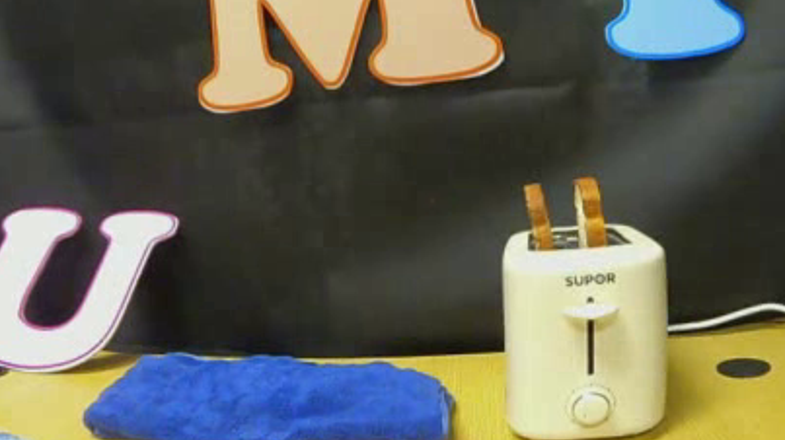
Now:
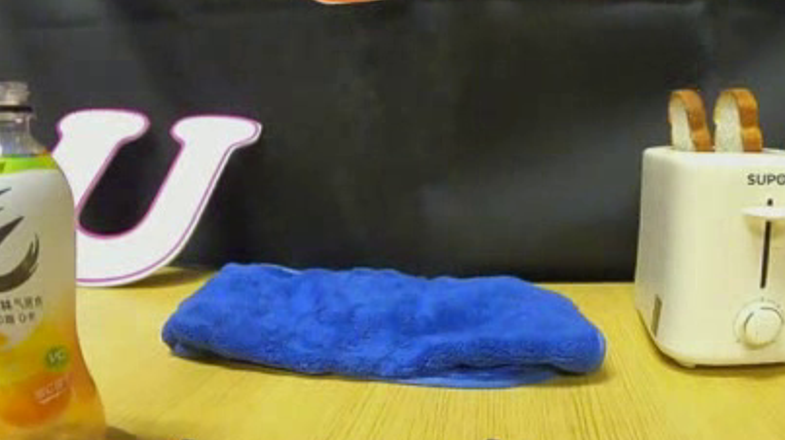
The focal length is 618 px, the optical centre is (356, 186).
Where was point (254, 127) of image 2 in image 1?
[172, 222]
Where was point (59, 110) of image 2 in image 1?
[2, 209]
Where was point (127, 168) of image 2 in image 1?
[63, 262]
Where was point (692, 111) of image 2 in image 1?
[535, 208]
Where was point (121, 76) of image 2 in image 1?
[55, 176]
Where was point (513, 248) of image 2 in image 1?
[409, 325]
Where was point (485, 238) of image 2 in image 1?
[383, 315]
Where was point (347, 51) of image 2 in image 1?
[247, 151]
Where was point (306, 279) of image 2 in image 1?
[209, 368]
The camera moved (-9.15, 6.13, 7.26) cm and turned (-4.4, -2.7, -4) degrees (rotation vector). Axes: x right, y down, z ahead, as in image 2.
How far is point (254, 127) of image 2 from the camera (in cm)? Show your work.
In image 1: (172, 222)
Lens distortion: too large to triangulate
Estimated depth ≈ 77.0 cm
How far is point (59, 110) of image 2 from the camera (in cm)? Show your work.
In image 1: (2, 209)
Lens distortion: too large to triangulate
Estimated depth ≈ 85.2 cm
